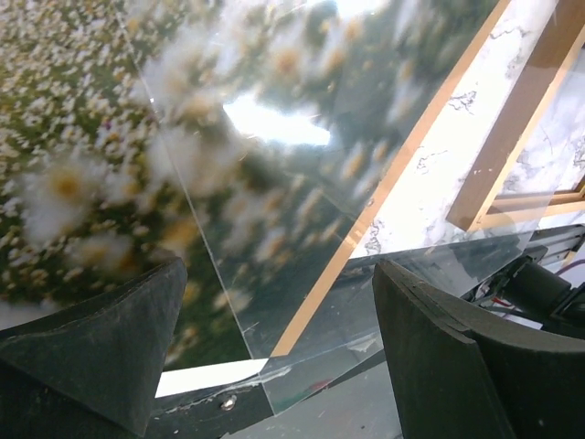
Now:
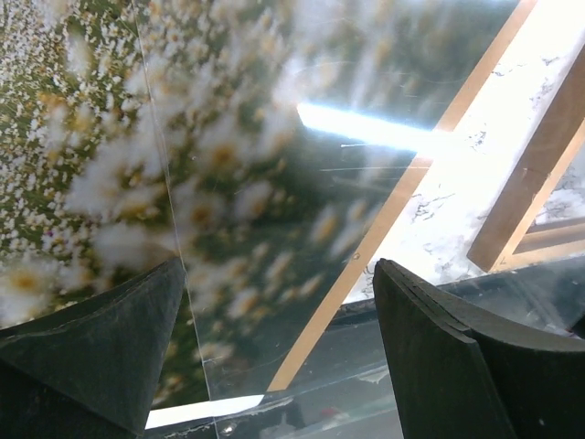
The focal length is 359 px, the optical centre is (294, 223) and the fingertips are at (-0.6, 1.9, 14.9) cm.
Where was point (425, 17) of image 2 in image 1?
out of view
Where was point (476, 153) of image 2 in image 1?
[466, 112]
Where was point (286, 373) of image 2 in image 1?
[290, 337]
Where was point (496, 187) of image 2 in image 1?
[475, 150]
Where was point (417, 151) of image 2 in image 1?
[430, 100]
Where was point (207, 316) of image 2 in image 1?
[235, 257]
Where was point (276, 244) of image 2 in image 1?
[310, 178]
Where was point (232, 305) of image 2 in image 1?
[260, 246]
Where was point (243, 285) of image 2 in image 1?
[274, 223]
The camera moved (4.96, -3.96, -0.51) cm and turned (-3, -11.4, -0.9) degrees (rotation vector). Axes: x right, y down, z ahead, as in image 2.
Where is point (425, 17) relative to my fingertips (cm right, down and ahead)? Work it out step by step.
In image 1: out of view, so can't triangulate
Depth ≈ 13.4 cm
Right of the camera = (x - centre x) * depth / focal length = (425 - 294) * 13.4 / 359 = 4.9 cm
Down from the camera = (y - centre y) * depth / focal length = (17 - 223) * 13.4 / 359 = -7.7 cm
Offset = (right, down, depth) - fingertips = (4.9, -7.7, 13.4) - (-0.6, 1.9, 14.9) = (5.5, -9.6, -1.5) cm
Would closing now pinch that exact spot? no
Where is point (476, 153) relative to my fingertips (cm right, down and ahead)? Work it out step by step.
In image 1: (466, 112)
Lens distortion: small
Corrected for the turn = (466, 112) rotated by (3, 11.4, 0.9) degrees = (571, 79)
Disparity in x = 571 - 476 = 95 px
Pixels from centre = 571 - 294 = 277 px
Depth = (focal length * move right - pixels from centre * move ahead) / disparity = (359 * 4.96 - 277 * (-0.51)) / 95 = (1780.64 - (-141.27)) / 95 = 1921.91 / 95 = 20.2 cm
Right of the camera = (x - centre x) * depth / focal length = (476 - 294) * 20.2 / 359 = 10.2 cm
Down from the camera = (y - centre y) * depth / focal length = (153 - 223) * 20.2 / 359 = -3.9 cm
Offset = (right, down, depth) - fingertips = (10.2, -3.9, 20.2) - (-0.6, 1.9, 14.9) = (10.8, -5.8, 5.3) cm
Would closing now pinch that exact spot? no
